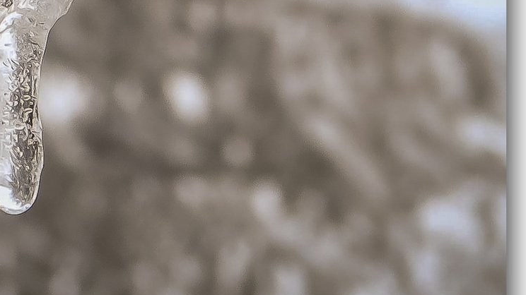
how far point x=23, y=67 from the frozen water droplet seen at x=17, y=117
0.8 centimetres
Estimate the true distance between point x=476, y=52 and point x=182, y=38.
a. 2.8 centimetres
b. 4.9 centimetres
b. 4.9 centimetres
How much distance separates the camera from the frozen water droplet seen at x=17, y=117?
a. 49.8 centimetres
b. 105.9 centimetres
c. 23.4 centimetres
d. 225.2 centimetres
c. 23.4 centimetres
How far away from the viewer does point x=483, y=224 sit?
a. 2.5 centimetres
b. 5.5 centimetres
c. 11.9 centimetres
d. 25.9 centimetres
d. 25.9 centimetres
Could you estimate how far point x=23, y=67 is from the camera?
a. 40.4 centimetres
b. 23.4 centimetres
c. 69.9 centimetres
b. 23.4 centimetres
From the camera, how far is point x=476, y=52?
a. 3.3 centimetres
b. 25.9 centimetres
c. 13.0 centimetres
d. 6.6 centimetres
b. 25.9 centimetres
